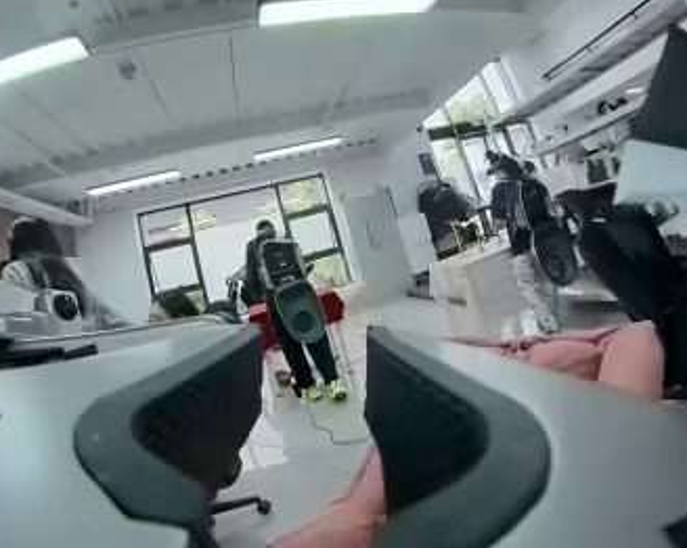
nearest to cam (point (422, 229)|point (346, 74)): point (346, 74)
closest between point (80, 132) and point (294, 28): point (294, 28)
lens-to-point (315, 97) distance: 3.14 m
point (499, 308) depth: 2.51 m
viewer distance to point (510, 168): 2.31 m
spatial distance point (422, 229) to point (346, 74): 3.17 m
